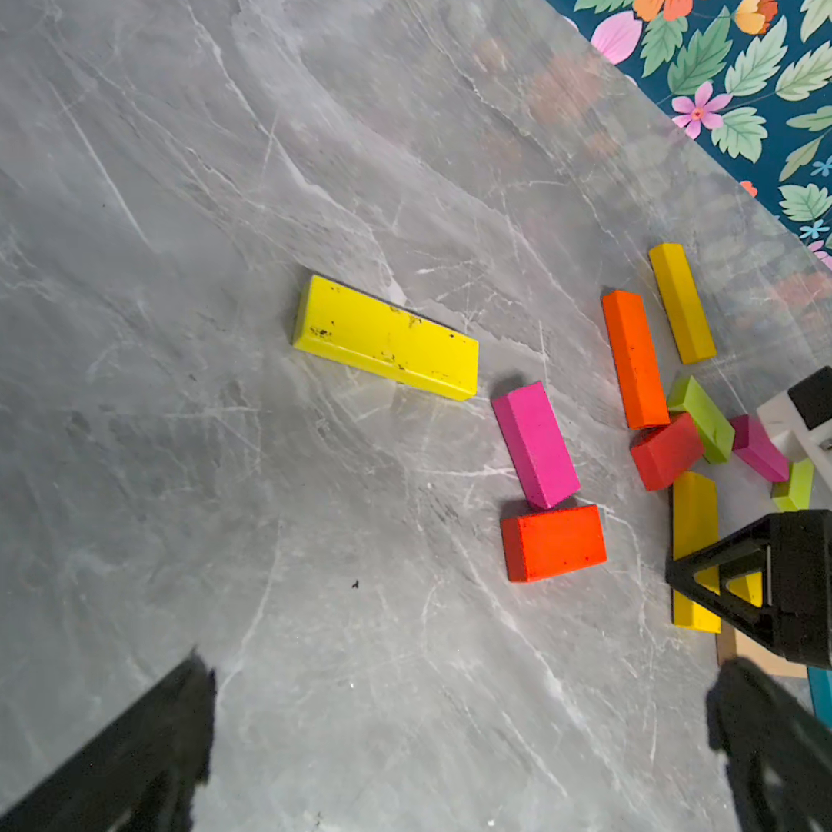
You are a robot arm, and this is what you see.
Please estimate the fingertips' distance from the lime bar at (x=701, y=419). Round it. 13 in.
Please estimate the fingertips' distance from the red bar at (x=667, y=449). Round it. 11 in.
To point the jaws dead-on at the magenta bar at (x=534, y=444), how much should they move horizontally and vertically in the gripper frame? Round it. 1 in to the right; 2 in down.
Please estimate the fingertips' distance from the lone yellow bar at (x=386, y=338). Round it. 6 in.
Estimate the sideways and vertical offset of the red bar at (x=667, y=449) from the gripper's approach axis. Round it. 5 in to the right; 4 in down.
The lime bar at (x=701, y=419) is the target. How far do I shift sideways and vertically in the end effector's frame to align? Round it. 6 in to the right; 4 in down.
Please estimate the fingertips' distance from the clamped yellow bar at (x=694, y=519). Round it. 11 in.
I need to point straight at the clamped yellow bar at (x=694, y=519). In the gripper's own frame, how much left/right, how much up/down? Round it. 6 in to the right; 5 in down.
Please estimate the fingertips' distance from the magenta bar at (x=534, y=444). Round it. 7 in.
